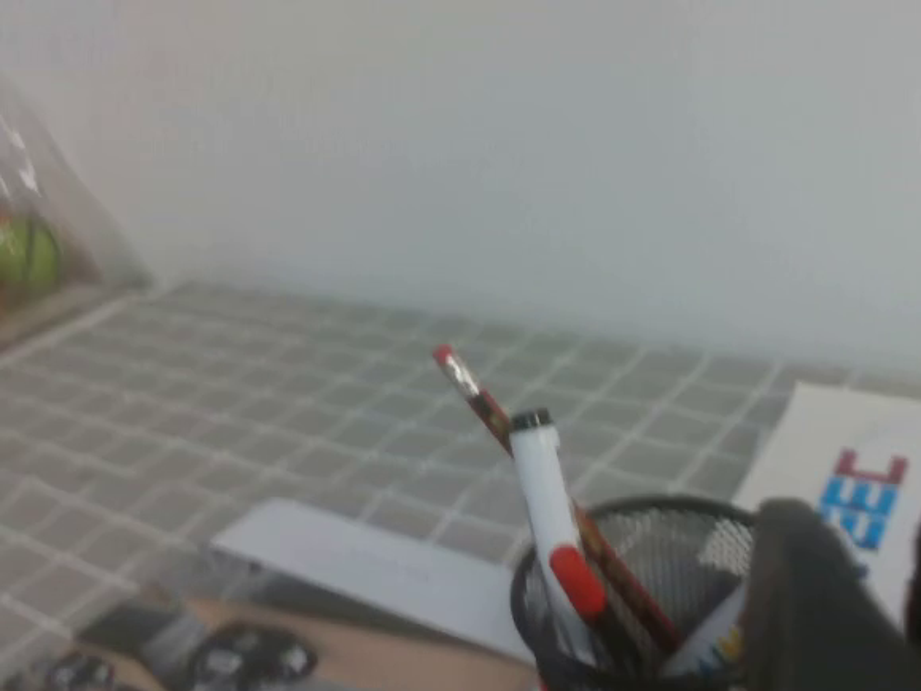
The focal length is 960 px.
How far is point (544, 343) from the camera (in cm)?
70.8
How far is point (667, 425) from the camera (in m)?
0.58
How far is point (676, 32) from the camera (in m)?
0.57
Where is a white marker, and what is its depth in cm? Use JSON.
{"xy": [535, 437], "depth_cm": 30.2}
